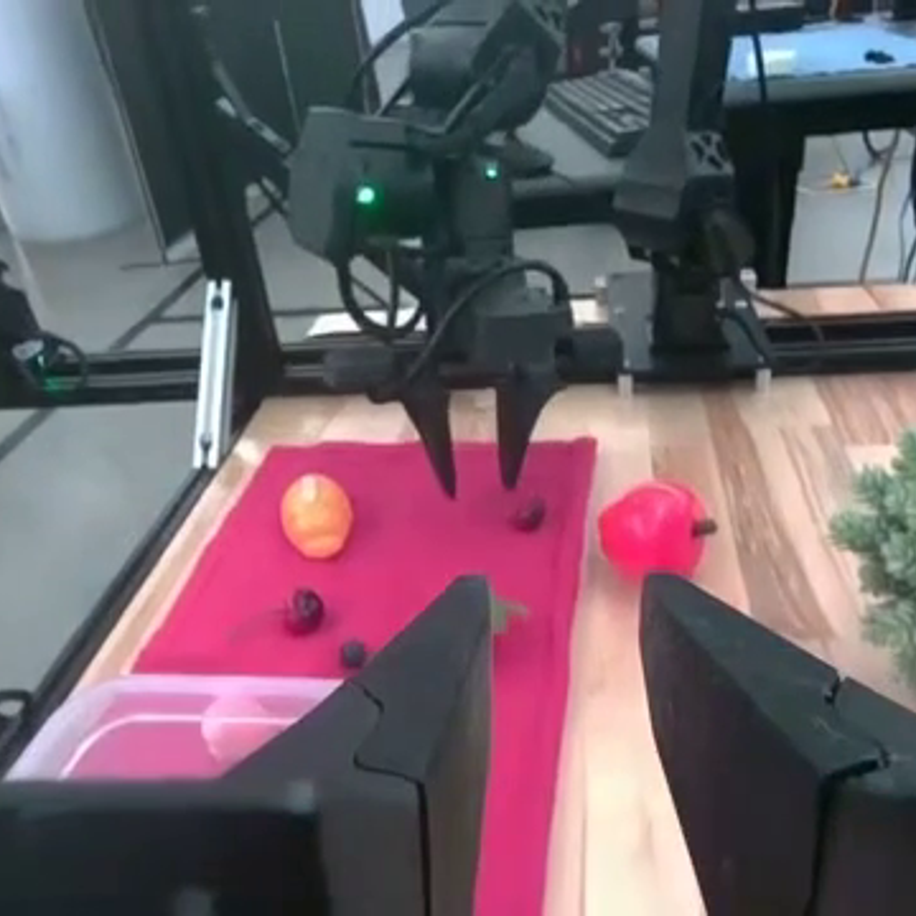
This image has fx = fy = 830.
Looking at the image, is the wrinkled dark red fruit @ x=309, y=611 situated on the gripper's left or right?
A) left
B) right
A)
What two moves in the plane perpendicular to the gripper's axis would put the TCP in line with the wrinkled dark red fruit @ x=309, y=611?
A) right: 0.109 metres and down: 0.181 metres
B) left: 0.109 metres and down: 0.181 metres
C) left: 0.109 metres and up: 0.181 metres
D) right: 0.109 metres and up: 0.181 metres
B)
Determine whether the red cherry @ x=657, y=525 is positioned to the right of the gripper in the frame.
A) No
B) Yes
B)
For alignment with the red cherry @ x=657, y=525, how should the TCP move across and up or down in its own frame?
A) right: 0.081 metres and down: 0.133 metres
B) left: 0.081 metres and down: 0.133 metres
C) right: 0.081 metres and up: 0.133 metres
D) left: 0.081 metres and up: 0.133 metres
A)
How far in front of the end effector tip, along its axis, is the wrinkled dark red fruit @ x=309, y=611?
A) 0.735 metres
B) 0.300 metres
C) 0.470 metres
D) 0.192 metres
B)
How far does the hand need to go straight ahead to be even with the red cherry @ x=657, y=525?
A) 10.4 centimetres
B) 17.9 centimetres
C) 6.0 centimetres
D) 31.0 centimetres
D)
